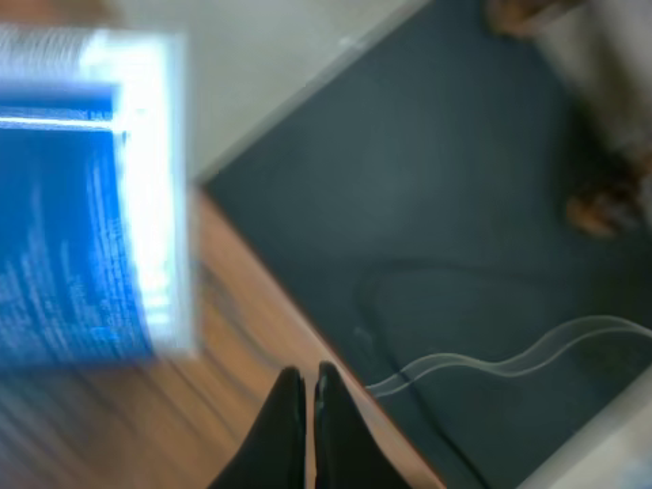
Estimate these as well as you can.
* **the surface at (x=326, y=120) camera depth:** 59.0 cm
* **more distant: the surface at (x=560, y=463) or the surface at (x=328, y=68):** the surface at (x=560, y=463)
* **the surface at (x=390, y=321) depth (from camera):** 64.9 cm
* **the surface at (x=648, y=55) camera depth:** 65.7 cm
